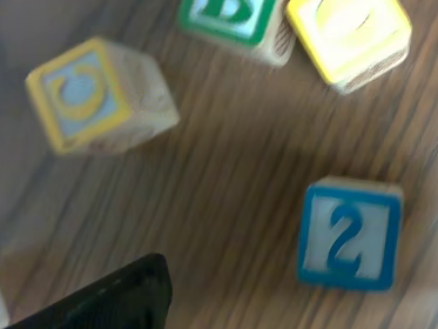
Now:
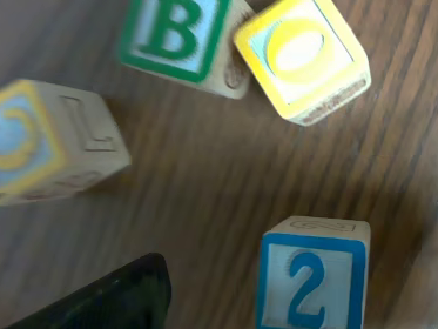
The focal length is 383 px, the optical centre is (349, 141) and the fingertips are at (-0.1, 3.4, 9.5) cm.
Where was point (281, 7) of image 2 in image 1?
out of view
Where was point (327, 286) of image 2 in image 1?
[364, 235]
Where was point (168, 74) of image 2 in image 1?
[225, 37]
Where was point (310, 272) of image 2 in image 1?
[349, 222]
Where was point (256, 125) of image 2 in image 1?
[297, 91]
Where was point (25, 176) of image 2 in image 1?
[93, 127]
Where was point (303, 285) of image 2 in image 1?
[342, 234]
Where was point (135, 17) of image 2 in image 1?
out of view
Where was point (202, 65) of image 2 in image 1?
[257, 29]
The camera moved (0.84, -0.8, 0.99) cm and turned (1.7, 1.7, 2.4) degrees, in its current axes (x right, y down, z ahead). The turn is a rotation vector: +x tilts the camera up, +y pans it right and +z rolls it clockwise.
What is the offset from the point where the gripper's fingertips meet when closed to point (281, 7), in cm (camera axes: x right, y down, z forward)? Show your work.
In image 1: out of view, so can't triangulate
Estimated depth ≈ 10.7 cm
Right of the camera = (x − centre x) × depth / focal length = (281 − 349) × 10.7 / 383 = -1.9 cm
Down from the camera = (y − centre y) × depth / focal length = (7 − 141) × 10.7 / 383 = -3.7 cm
From the fingertips = (right, down, depth) − fingertips = (-1.9, -3.7, 10.7) − (-0.1, 3.4, 9.5) = (-1.8, -7.1, 1.2) cm
Between the fingers? no
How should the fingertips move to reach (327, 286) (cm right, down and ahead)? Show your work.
In image 1: (364, 235)
Lens distortion: small
Corrected for the turn = (364, 235) rotated by (-1.7, -1.7, -2.4) degrees = (357, 247)
Parallax in y = 247 − 286 = -39 px
Pixels from centre = 247 − 141 = 106 px
Depth = (focal length × move down − pixels from centre × move ahead) / parallax = (383 × (-0.8) − 106 × 0.99) / (-39) = (-306.4 − 104.94) / (-39) = -411.34 / (-39) = 10.5 cm
Right of the camera = (x − centre x) × depth / focal length = (327 − 349) × 10.5 / 383 = -0.6 cm
Down from the camera = (y − centre y) × depth / focal length = (286 − 141) × 10.5 / 383 = 4.0 cm
From the fingertips = (right, down, depth) − fingertips = (-0.6, 4.0, 10.5) − (-0.1, 3.4, 9.5) = (-0.5, 0.6, 1.0) cm
Between the fingers? maybe
